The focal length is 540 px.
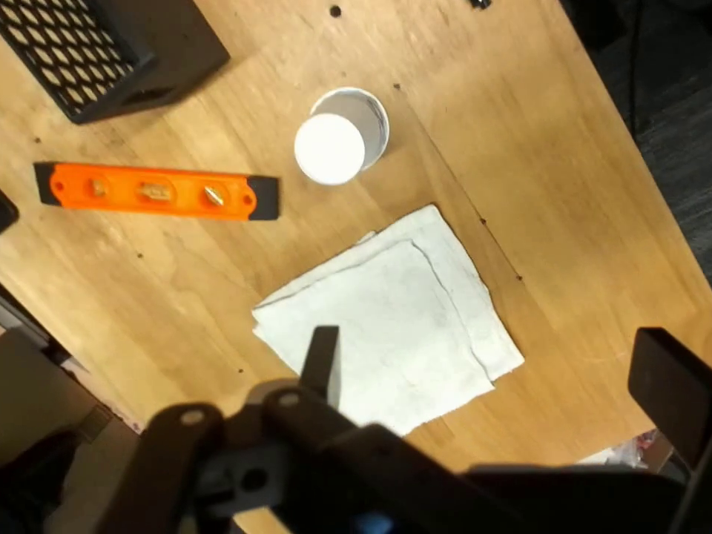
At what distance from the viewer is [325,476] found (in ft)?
0.311

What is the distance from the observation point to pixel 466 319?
534 mm

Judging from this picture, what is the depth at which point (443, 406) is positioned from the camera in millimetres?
576

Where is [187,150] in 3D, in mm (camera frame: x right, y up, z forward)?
(-155, 108, 512)

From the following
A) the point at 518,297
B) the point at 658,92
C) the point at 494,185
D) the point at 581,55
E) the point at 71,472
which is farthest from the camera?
the point at 658,92

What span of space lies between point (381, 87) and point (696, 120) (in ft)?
3.723

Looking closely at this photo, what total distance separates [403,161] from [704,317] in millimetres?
327

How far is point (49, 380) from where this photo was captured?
1056 millimetres

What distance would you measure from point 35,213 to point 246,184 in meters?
0.226

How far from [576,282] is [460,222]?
12.7cm

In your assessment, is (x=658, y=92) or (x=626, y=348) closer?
(x=626, y=348)

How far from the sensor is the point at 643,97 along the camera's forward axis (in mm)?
1260

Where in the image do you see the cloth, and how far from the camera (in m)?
[398,312], 0.544 m

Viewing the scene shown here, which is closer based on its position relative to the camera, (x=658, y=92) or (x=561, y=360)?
(x=561, y=360)

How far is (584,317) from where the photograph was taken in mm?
523

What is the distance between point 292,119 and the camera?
48.9 centimetres

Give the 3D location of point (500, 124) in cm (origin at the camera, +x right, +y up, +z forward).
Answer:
(12.5, 12.4, 46.7)

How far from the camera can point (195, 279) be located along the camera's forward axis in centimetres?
56.3
